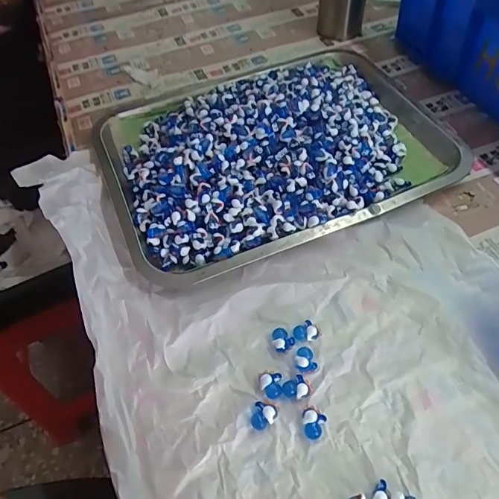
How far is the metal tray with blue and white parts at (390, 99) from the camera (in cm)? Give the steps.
Endpoints: (134, 265), (469, 148)
Actual span ≈ 37.9 cm
Span in pixels = √((469 − 134)² + (265 − 148)²) = 355 px
Focal length ≈ 420 px
Distance from the camera = focal length × actual span ÷ span in pixels = 420 × 37.9 ÷ 355 = 44.8 cm
